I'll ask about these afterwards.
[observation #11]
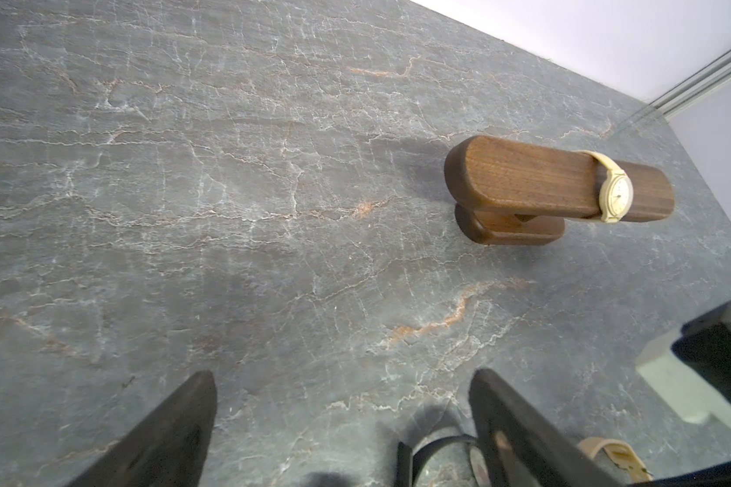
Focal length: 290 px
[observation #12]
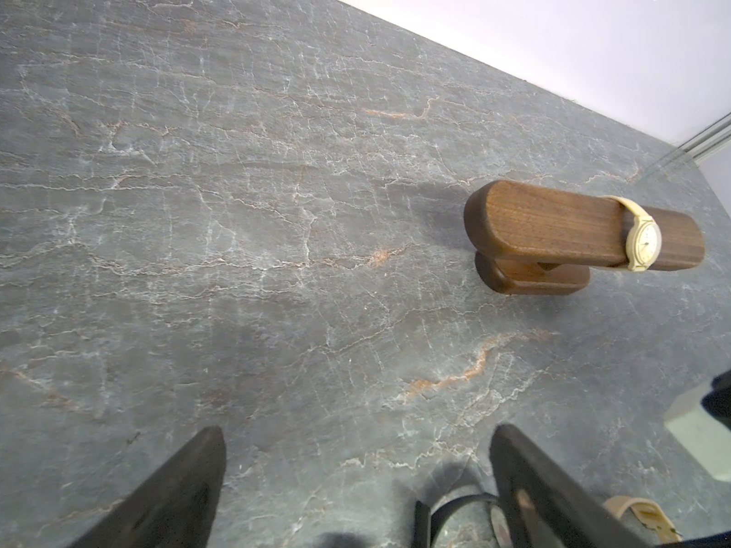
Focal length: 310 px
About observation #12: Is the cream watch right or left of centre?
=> Right.
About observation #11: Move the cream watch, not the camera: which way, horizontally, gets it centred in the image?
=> Left.
